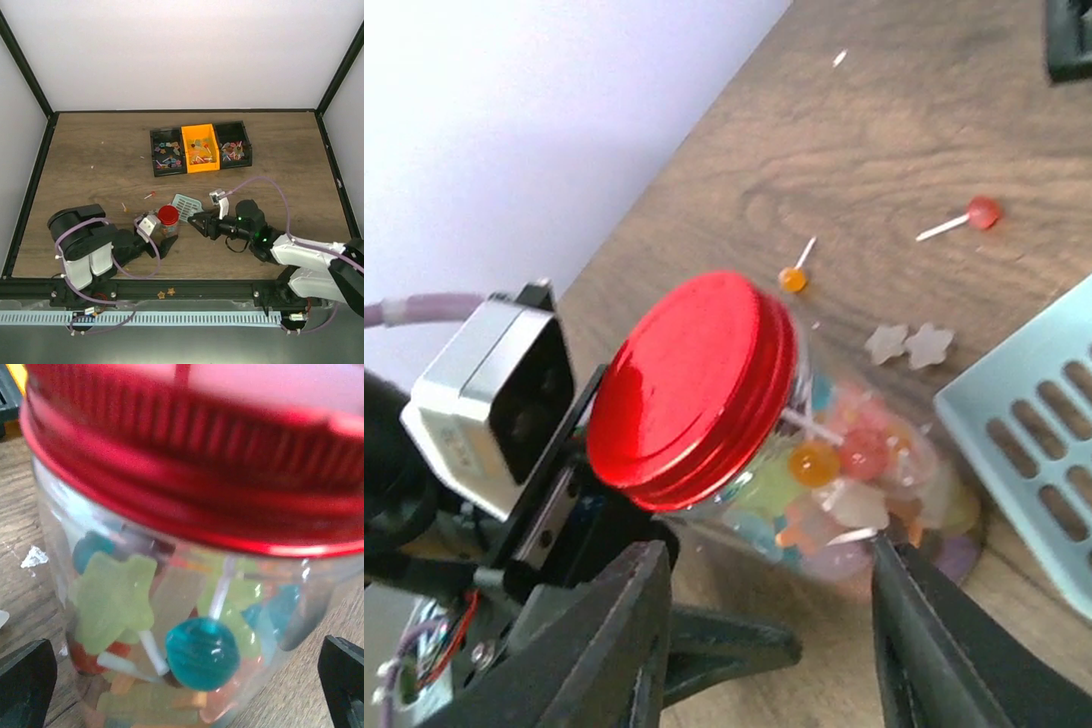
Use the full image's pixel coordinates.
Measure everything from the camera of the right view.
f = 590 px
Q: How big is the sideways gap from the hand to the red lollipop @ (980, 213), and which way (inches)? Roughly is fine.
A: Right by 4 in.
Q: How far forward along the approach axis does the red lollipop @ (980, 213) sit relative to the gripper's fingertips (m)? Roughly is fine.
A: Roughly 0.20 m.
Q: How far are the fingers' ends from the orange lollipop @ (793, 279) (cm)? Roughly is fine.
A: Roughly 26 cm.
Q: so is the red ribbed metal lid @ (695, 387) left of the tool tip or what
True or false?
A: True.
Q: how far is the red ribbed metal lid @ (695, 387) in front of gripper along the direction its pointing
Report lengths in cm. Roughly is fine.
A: Roughly 5 cm.
